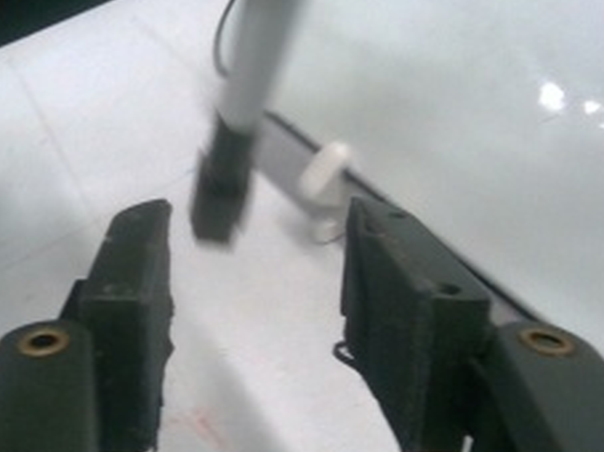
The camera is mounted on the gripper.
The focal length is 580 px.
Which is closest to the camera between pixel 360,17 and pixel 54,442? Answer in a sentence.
I'd say pixel 54,442.
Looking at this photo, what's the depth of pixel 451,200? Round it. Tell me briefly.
About 18 centimeters.
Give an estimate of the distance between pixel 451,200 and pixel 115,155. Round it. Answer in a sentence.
My estimate is 18 centimeters.
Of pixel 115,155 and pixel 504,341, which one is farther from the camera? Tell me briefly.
Pixel 115,155.
